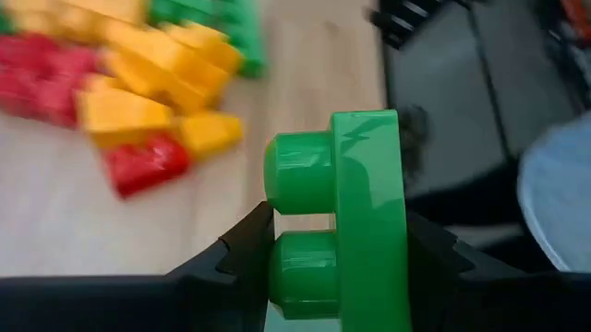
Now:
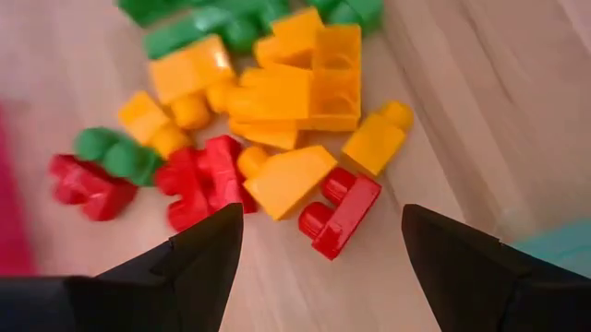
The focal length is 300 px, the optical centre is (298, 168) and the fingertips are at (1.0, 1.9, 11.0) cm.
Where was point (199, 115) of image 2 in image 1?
[84, 26]
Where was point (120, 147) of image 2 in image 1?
out of view
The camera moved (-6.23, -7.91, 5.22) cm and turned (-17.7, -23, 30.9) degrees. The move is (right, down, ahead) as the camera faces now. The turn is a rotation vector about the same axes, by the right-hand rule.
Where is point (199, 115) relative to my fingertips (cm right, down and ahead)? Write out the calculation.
Match in image 1: (84, 26)
Lens distortion: small
Corrected for the turn = (84, 26) rotated by (17.7, 23, -30.9) degrees = (154, 43)
Parallax in y = 43 - 115 = -72 px
Pixels from centre = 43 - 168 = -125 px
Depth = (focal length · move down - pixels from centre · move ahead) / parallax = (300 · (-7.91) - (-125) · 5.22) / (-72) = (-2373 - (-652.5)) / (-72) = -1720.5 / (-72) = 23.9 cm
Right of the camera = (x - centre x) · depth / focal length = (199 - 298) · 23.9 / 300 = -7.9 cm
Down from the camera = (y - centre y) · depth / focal length = (115 - 168) · 23.9 / 300 = -4.2 cm
Offset = (right, down, depth) - fingertips = (-7.9, -4.2, 23.9) - (1.0, 1.9, 11.0) = (-8.9, -6.1, 12.9) cm
Would closing now pinch that exact spot? no
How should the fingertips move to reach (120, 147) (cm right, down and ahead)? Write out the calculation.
Match in image 1: out of view, so can't triangulate
Depth by eye ≈ 23.5 cm
Right of the camera = (x - centre x) · depth / focal length = (120 - 298) · 23.5 / 300 = -13.9 cm
Down from the camera = (y - centre y) · depth / focal length = (147 - 168) · 23.5 / 300 = -1.6 cm
Offset = (right, down, depth) - fingertips = (-13.9, -1.6, 23.5) - (1.0, 1.9, 11.0) = (-14.9, -3.5, 12.5) cm
Would closing now pinch that exact spot? no
